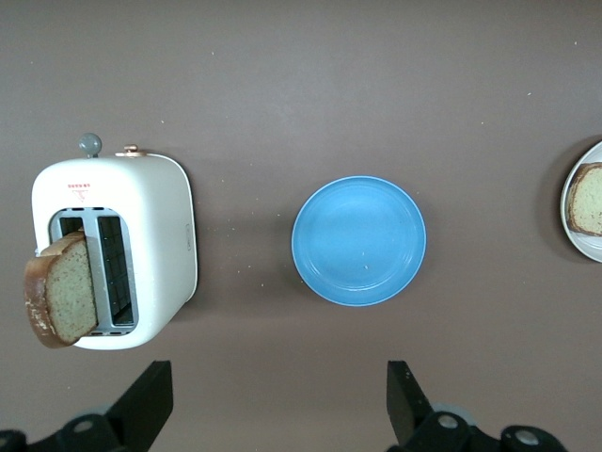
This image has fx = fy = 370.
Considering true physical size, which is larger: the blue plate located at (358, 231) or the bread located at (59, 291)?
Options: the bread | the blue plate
the blue plate
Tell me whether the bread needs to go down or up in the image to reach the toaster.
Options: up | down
up
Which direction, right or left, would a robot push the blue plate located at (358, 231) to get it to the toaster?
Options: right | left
left
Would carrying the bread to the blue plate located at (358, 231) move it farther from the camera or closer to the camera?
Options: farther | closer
farther
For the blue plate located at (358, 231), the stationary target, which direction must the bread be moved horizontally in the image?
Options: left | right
right
